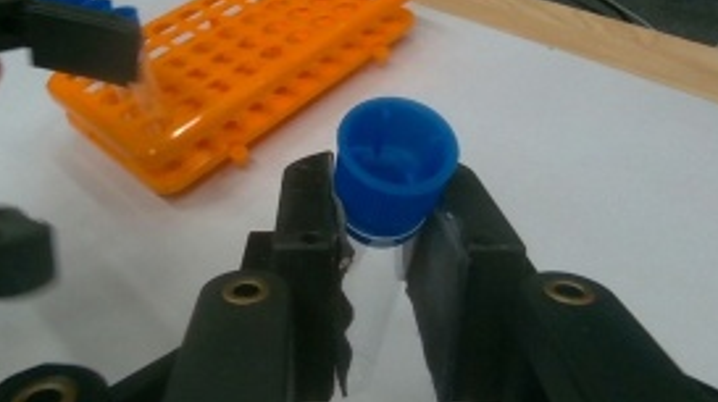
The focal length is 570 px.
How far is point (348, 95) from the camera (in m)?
0.397
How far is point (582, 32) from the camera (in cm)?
45.7
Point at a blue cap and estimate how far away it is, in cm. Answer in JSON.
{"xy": [398, 140], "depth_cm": 8.7}
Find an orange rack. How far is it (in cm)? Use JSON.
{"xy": [277, 35], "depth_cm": 37.5}
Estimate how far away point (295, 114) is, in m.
0.388
